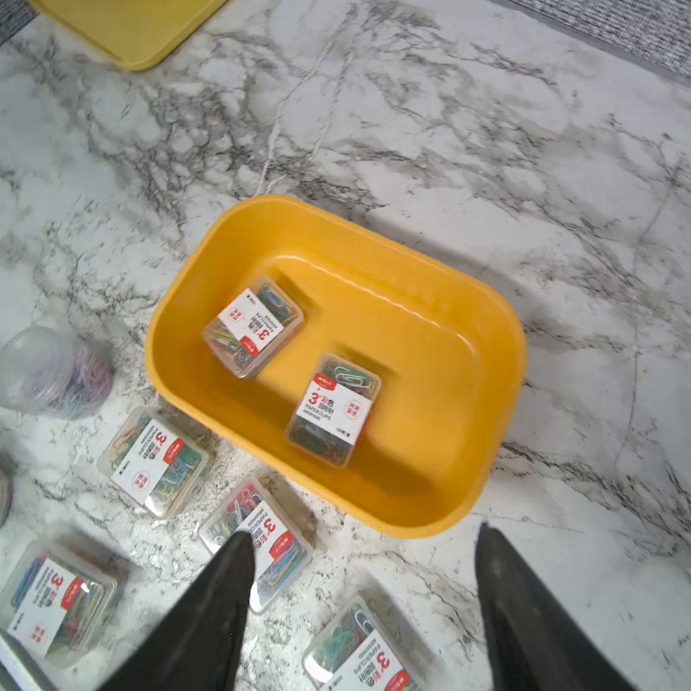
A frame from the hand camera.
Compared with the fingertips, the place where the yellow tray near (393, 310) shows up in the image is higher.
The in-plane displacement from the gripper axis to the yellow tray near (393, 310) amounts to 21 mm right and 43 mm down.
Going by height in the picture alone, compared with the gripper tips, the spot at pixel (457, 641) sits lower.
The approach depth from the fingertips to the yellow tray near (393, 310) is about 244 mm.
